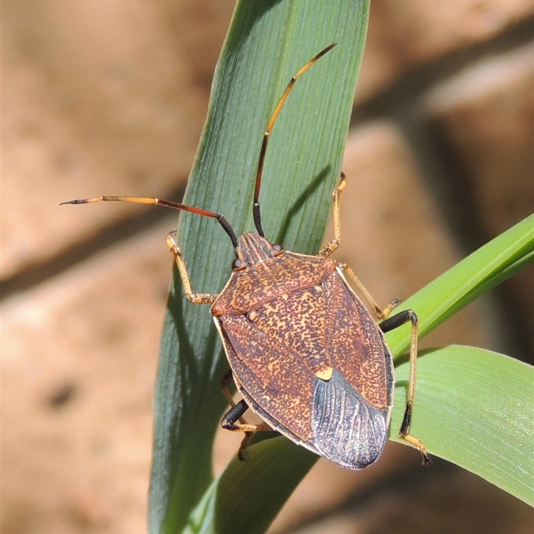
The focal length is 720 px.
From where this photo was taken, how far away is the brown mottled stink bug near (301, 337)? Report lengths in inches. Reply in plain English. The brown mottled stink bug near (301, 337) lies at roughly 1.7 in from the camera.
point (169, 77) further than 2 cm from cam yes
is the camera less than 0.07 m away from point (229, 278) yes
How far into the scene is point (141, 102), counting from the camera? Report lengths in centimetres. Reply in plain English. The distance from the camera to point (141, 102) is 5.4 cm.
